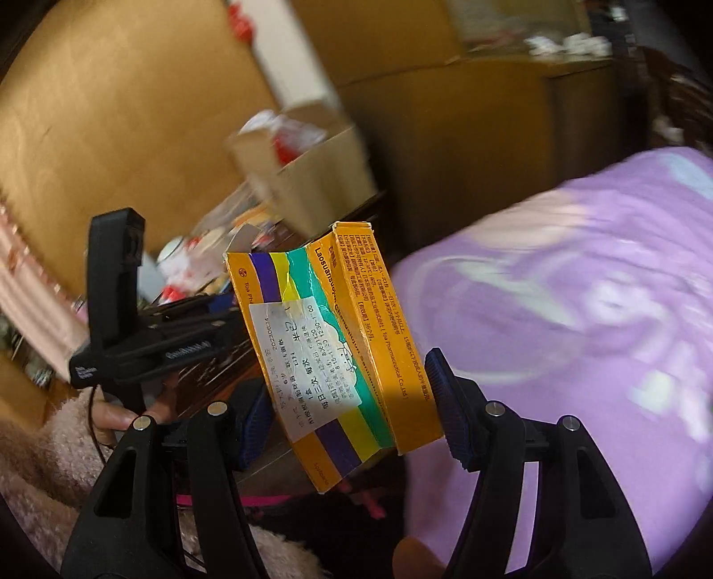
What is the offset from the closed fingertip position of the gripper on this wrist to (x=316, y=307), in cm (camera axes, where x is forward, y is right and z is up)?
(0.1, -2.1, 2.5)

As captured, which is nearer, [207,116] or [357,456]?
[357,456]

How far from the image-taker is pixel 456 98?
335 mm

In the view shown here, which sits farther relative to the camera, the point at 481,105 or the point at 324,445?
the point at 481,105

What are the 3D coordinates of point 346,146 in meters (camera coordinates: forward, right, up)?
(0.508, -0.024, 0.280)

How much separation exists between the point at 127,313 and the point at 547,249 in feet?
1.148

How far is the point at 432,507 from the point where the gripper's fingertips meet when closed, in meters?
0.125

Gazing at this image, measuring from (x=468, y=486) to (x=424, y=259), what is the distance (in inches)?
8.74

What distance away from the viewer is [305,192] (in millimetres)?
510

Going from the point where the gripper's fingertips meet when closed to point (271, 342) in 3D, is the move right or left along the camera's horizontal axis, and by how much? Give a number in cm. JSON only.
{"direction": "left", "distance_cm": 3.7}

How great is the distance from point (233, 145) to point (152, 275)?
477 mm

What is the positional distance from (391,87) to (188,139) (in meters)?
0.651

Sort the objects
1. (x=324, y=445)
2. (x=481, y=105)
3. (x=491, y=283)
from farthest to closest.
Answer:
(x=481, y=105) → (x=491, y=283) → (x=324, y=445)

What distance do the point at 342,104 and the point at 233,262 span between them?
2.066 ft

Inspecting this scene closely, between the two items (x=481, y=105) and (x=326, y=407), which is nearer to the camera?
(x=326, y=407)

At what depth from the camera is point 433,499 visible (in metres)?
0.139

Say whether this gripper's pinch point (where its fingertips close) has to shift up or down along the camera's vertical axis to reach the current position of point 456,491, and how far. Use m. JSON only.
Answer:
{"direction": "down", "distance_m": 0.100}

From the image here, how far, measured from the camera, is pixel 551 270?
8.17 inches

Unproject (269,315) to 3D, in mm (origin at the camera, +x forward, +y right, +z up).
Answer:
(115, -38, -14)

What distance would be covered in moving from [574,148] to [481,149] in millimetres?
158

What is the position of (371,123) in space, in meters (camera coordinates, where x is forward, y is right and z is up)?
(0.546, 0.032, 0.366)

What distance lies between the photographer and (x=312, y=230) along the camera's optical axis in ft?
1.838

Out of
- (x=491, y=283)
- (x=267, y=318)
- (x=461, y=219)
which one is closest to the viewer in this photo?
(x=267, y=318)

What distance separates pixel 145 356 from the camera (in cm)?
11.5

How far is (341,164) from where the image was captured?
0.524m

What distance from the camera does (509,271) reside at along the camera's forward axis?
228 millimetres

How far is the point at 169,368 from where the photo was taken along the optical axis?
124 millimetres
